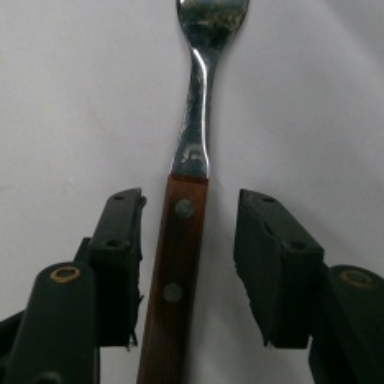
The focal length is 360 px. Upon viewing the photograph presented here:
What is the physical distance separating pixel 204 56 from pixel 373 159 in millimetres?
64

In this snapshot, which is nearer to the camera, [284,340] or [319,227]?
[284,340]

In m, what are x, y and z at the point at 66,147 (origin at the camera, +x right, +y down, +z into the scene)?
(-0.044, -0.016, 0.119)

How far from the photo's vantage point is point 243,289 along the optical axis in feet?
0.399

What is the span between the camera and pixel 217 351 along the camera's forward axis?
121 mm

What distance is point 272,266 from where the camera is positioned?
0.075 m

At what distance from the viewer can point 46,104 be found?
0.119m

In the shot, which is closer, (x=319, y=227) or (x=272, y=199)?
(x=272, y=199)

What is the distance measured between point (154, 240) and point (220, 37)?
7.0 cm

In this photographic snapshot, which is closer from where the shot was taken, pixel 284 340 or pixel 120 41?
pixel 284 340

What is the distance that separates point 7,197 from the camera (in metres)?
0.119

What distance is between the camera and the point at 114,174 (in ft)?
0.393

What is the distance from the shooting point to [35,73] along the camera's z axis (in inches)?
4.69

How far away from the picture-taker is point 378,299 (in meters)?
0.064

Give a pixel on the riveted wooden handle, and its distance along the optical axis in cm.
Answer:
[173, 281], 9.5 cm

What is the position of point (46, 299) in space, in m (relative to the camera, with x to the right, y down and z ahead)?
(-0.025, 0.018, 0.058)

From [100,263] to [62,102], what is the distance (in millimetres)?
72

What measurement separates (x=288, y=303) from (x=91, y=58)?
98 millimetres
